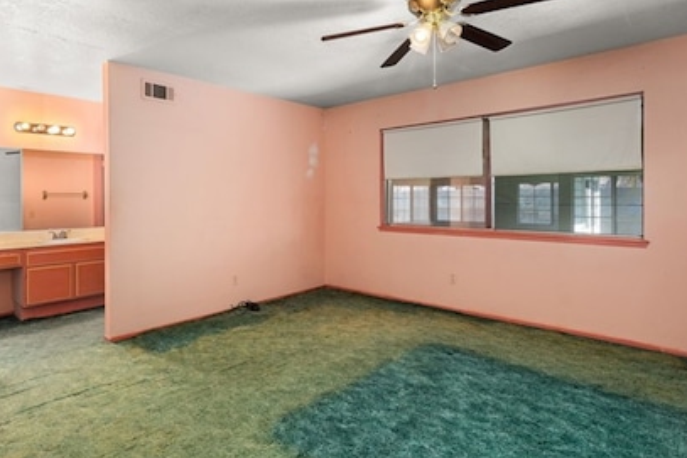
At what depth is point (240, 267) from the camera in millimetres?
4943

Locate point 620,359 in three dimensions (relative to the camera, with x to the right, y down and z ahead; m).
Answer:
(2.20, 1.05, 3.81)

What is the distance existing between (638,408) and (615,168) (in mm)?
2196

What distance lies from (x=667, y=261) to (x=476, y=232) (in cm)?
158

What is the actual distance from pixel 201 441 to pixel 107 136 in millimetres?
2828

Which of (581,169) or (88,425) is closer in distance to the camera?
(88,425)

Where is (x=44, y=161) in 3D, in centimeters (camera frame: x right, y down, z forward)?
(-369, -83, 446)

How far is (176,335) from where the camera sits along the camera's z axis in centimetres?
385

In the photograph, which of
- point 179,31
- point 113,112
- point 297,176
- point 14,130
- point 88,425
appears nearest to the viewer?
point 88,425

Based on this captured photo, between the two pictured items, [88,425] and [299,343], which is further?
[299,343]

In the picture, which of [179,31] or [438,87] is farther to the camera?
[438,87]

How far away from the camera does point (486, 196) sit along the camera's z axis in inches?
194

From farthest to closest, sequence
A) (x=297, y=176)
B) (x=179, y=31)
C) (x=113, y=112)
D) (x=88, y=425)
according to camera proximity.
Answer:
1. (x=297, y=176)
2. (x=113, y=112)
3. (x=179, y=31)
4. (x=88, y=425)

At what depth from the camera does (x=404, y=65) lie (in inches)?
162

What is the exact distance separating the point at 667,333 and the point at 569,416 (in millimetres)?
1836

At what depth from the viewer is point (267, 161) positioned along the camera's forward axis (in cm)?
521

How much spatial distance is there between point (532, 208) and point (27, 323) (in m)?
5.57

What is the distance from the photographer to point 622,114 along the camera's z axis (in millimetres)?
4148

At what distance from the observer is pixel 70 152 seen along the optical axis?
4.67 m

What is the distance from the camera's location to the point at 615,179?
4.29m

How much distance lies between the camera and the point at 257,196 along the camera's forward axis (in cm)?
512

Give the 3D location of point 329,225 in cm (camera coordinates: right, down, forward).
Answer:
(-26, -6, 616)

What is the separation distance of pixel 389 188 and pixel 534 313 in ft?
7.25
